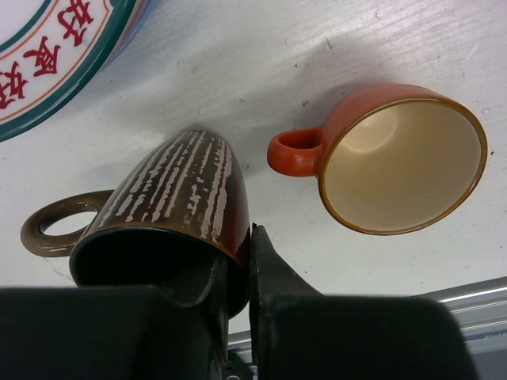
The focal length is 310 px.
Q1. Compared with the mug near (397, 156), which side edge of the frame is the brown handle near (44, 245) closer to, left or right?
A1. left

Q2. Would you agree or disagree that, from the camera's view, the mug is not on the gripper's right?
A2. disagree

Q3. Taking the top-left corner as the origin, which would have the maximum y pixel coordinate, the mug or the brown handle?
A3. the brown handle

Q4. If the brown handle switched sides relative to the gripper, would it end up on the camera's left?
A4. no

